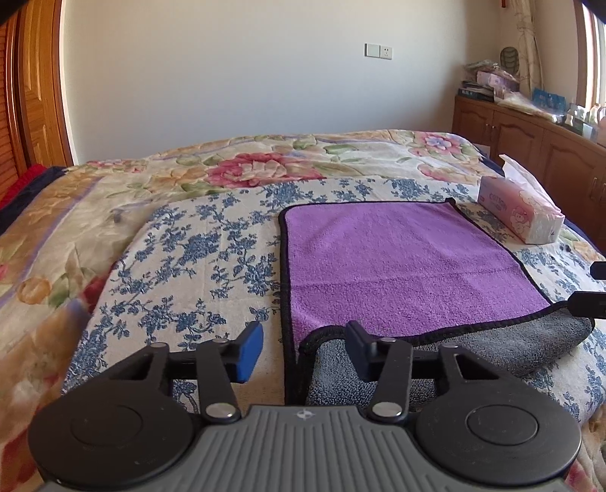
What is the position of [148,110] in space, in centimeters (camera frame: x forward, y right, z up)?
(125.4, -90.1, 86.5)

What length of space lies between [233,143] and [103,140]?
120.7 centimetres

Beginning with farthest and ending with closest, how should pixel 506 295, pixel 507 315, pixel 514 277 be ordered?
1. pixel 514 277
2. pixel 506 295
3. pixel 507 315

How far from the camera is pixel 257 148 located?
74.0 cm

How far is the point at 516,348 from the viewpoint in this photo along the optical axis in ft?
0.55

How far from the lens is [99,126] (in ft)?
3.98

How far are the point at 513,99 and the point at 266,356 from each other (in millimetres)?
1701

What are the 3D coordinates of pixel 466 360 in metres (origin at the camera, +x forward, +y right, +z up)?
(0.084, 0.057, -0.035)

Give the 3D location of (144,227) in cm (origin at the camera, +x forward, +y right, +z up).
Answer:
(37.1, -24.1, 5.2)

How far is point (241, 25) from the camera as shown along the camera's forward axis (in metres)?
1.08

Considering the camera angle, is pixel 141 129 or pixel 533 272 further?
pixel 141 129

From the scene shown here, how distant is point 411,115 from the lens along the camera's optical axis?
5.013 feet

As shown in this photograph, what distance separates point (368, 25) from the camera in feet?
3.81

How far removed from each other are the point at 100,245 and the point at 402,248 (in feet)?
1.46

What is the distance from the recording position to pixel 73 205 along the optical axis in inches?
17.28

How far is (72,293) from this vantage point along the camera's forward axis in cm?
27.5

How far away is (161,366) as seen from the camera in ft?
0.26

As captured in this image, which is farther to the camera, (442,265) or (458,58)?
(458,58)

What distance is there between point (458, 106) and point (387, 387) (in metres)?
2.01

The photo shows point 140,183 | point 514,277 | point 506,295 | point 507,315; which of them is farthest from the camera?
point 140,183

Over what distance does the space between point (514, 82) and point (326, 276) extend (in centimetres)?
185.9

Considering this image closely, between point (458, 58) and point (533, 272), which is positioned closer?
point (533, 272)

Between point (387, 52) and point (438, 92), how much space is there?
0.44 meters
